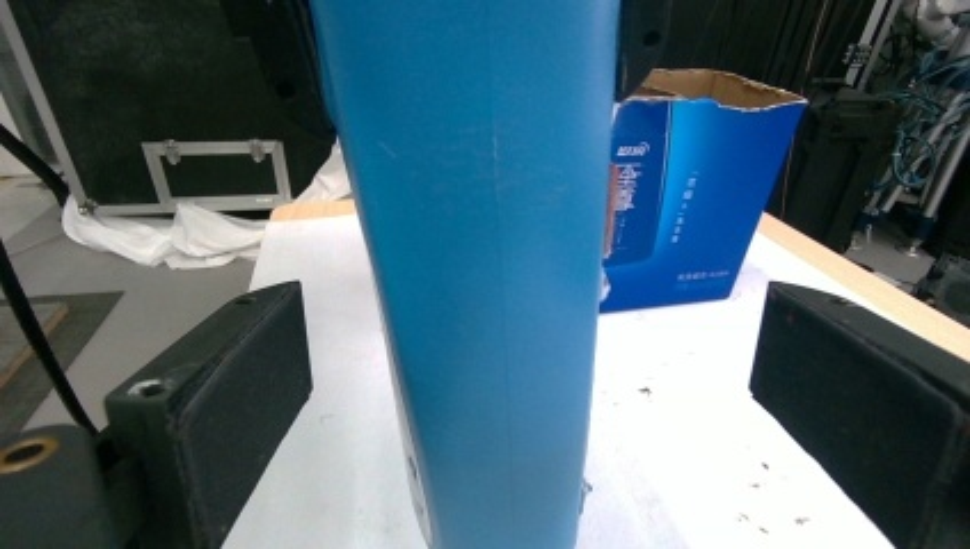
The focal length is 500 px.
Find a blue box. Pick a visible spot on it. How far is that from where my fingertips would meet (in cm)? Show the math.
Where the fingertips would meet: pixel (523, 312), depth ≈ 11.2 cm
Blue box: pixel (687, 207), depth ≈ 35.1 cm
Forward = object depth − fingertip depth = 35.1 − 11.2 = 23.9 cm
Right of the fingertips ≈ 13.6 cm
Down from the fingertips ≈ -5.7 cm
Straight-line distance = √(forward² + right² + down²) = √(23.9² + 13.6² + (-5.7)²) = 28.1 cm
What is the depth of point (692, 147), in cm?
32.5
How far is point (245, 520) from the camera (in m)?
0.233
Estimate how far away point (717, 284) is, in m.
0.401
